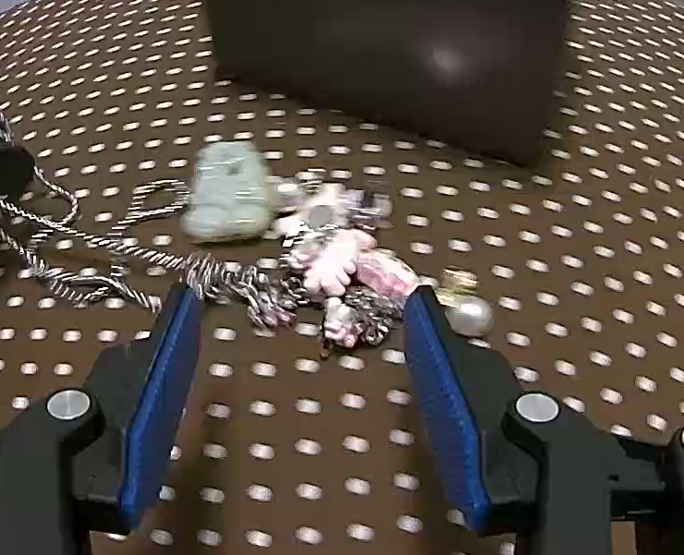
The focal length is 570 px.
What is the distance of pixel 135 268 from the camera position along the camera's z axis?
0.175 m

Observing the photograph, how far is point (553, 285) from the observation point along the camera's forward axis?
0.169 m

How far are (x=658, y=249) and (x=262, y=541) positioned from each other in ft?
0.495

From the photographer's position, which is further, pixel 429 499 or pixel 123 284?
pixel 123 284

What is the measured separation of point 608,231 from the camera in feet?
0.589

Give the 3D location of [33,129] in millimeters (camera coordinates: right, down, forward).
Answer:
(-132, -59, 214)

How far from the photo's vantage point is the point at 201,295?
0.169m

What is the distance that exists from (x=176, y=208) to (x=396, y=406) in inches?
3.89

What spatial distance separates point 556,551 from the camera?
5.8 cm

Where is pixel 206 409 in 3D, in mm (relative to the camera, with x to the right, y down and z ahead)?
(-36, 37, 149)

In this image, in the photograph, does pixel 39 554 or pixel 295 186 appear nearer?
pixel 39 554

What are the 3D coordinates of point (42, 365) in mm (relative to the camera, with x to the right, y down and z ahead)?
(-88, 30, 155)

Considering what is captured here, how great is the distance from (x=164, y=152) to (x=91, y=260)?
0.053 metres

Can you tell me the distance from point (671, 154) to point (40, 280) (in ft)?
0.781

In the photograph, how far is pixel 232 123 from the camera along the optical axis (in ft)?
0.696

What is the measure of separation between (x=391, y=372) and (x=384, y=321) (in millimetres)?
15

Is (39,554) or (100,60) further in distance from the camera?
(100,60)

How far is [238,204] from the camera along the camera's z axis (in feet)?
0.594

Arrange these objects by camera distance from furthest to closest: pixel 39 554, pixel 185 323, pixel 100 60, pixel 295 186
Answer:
pixel 100 60 → pixel 295 186 → pixel 185 323 → pixel 39 554

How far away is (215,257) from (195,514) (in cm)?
8.1

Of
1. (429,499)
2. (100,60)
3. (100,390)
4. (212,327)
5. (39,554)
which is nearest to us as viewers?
(39,554)

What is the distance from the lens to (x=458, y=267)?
6.85 inches

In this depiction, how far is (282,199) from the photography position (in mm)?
186
